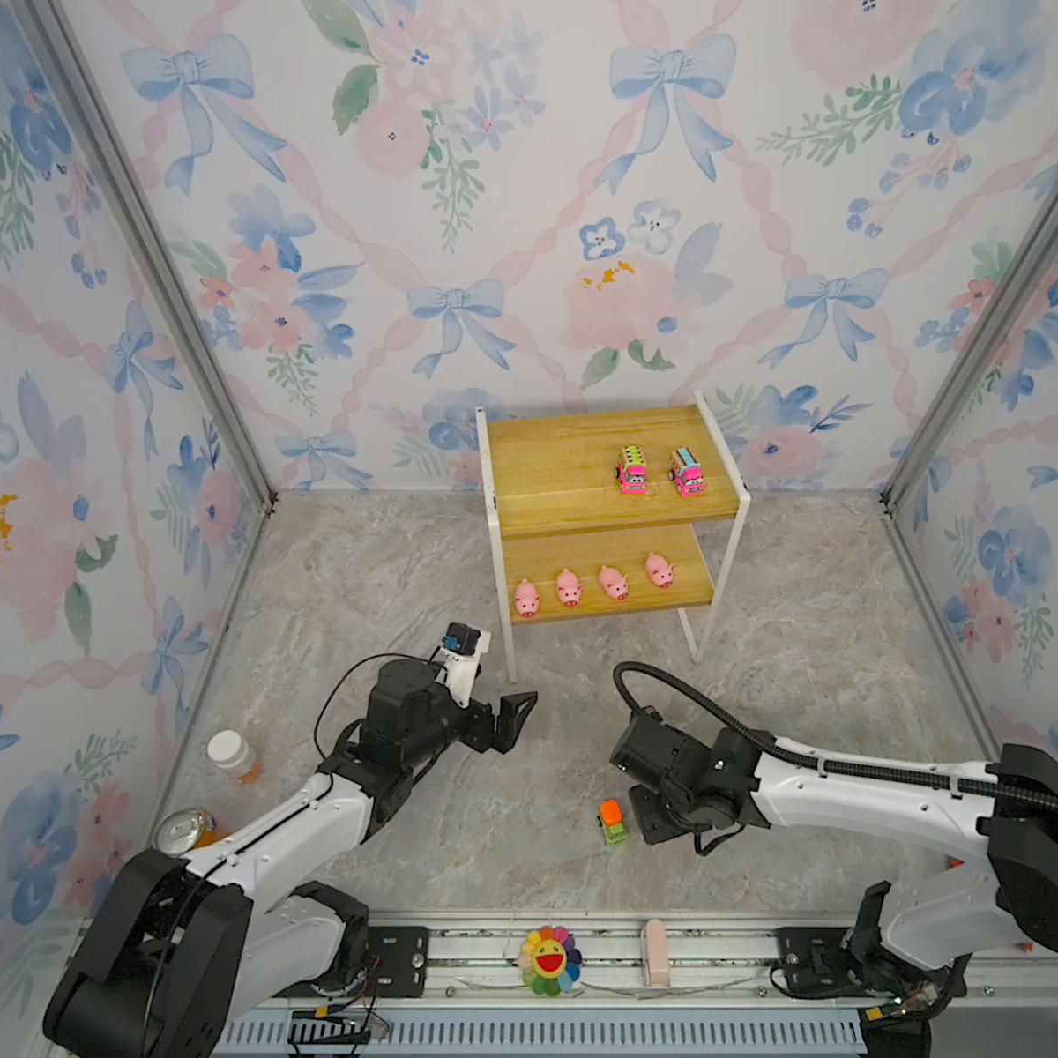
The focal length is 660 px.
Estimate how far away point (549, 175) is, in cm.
84.4
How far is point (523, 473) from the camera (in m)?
0.78
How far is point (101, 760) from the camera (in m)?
0.81
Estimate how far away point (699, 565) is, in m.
0.92
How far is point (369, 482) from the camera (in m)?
1.25
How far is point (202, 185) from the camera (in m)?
0.84
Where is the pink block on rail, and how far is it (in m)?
(658, 949), 0.749 m
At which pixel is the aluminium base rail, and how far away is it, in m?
(502, 987), 0.744 m
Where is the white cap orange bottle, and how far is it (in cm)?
(227, 749), 83.8 cm
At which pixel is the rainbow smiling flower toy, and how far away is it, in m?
(549, 958), 0.749 m
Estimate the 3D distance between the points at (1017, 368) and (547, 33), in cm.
78.0
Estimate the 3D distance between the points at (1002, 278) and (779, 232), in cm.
33.2
